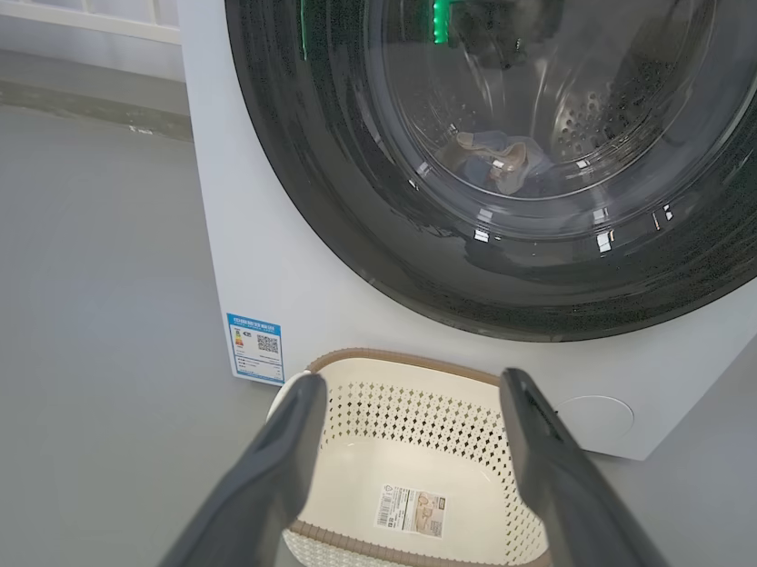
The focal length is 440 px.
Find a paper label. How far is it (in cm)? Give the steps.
Pixel: (413, 510)
Opposite edges: (379, 505), (444, 516)
Size in pixels = sqrt((444 - 379)^2 + (516 - 505)^2) = 66 px
Actual size: about 7.5 cm
Depth = focal length * actual size / size in pixels = 440 * 7.5 / 66 = 50.0 cm
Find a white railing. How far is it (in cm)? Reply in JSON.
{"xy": [85, 19], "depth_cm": 89.5}
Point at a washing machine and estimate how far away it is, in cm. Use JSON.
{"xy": [538, 181], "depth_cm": 38.8}
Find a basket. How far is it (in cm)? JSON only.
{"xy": [413, 446], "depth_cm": 56.5}
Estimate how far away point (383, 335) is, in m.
0.505
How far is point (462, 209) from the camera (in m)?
0.402
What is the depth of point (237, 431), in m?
0.545
